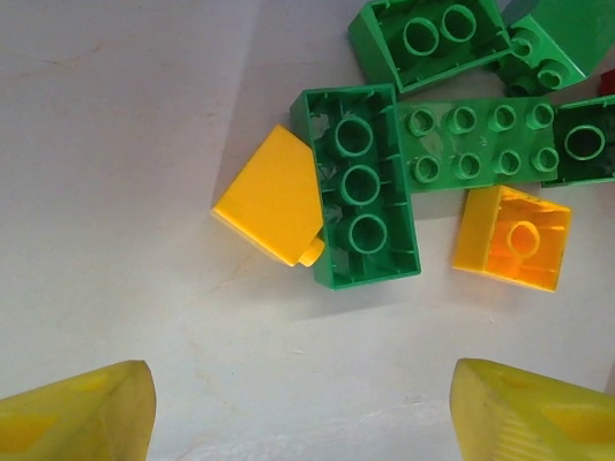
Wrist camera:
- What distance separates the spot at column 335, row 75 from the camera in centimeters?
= 16.8
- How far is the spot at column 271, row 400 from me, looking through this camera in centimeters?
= 16.2
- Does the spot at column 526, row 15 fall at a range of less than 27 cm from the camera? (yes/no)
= Yes
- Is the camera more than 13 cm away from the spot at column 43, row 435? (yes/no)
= No
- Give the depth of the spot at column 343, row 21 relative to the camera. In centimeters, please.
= 16.9
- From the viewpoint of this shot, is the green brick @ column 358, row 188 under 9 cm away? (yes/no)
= No
